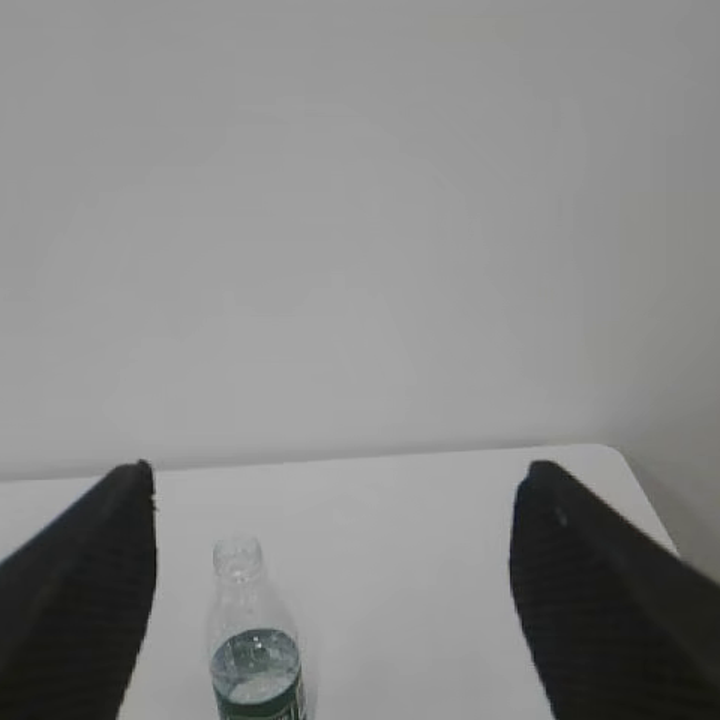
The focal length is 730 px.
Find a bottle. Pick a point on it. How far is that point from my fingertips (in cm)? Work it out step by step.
Where the fingertips would meet: at (327, 486), depth ≈ 12.1 cm
Bottle: at (252, 636), depth ≈ 46.3 cm
Ahead = object depth - fingertip depth = 46.3 - 12.1 = 34.2 cm
Right of the fingertips ≈ -5.0 cm
Down from the fingertips ≈ 16.5 cm
Straight-line distance = √(ahead² + right² + down²) = √(34.2² + (-5.0)² + 16.5²) = 38.3 cm
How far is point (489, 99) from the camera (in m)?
0.604
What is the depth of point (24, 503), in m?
0.815
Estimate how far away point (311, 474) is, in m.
0.794
